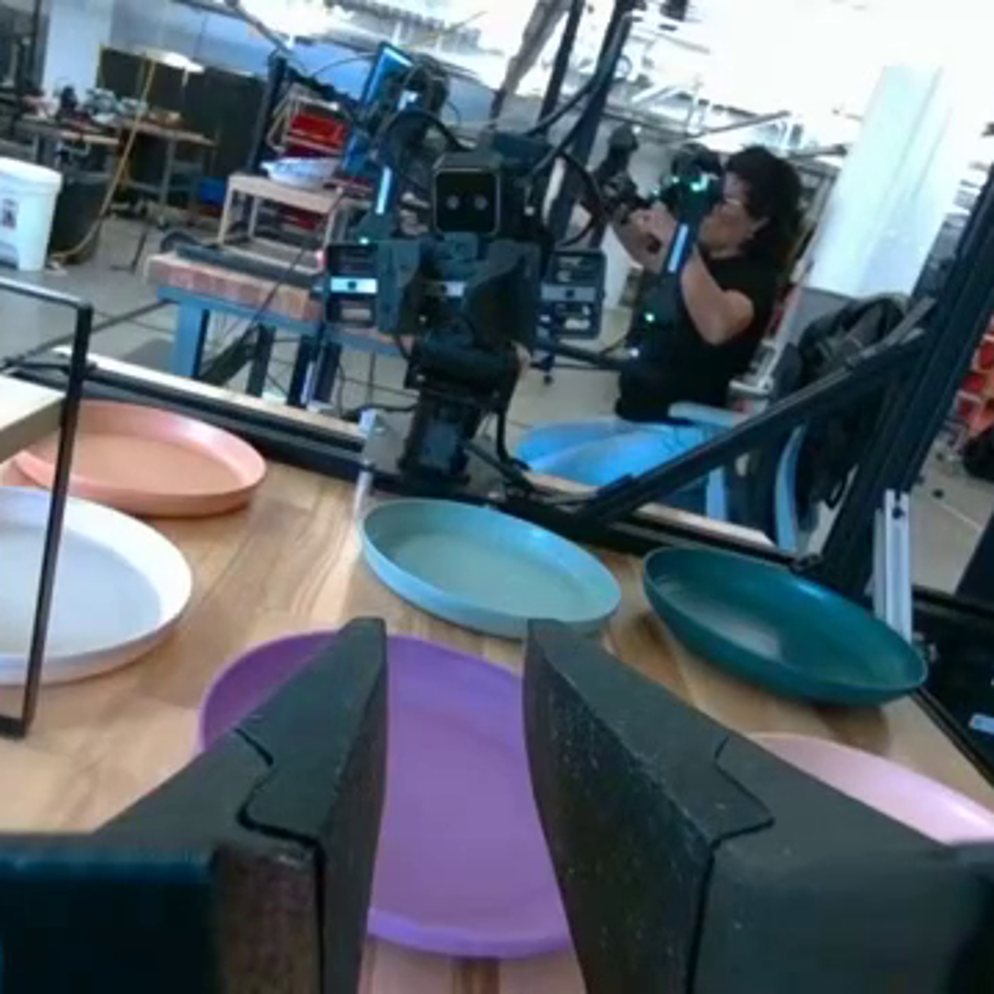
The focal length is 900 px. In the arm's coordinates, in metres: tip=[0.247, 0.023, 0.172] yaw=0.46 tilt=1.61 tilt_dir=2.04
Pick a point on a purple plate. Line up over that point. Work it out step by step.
Purple plate: pixel (432, 813)
Where the gripper would land: below the image
Error right in the image ≈ 0.052 m
Error up in the image ≈ 0.221 m
Image right, in the arm's axes = (cos(yaw), sin(yaw)) = (cos(0.46), sin(0.46)) = (0.896, 0.444)
Image up, in the arm's axes = (-sin(yaw), cos(yaw)) = (-0.444, 0.896)
Move = error right × image right + error up × image up = 0.052 × (0.896, 0.444) + 0.221 × (-0.444, 0.896) = (-0.052, 0.221) m
Target = tip + move = (0.247, 0.023) + (-0.052, 0.221) = (0.195, 0.244) m
Length of the move = √((-0.052)² + 0.221²) = 0.227 m
Lined up before the move (within 0.02 m)? 0.227 ≥ 0.02, so no
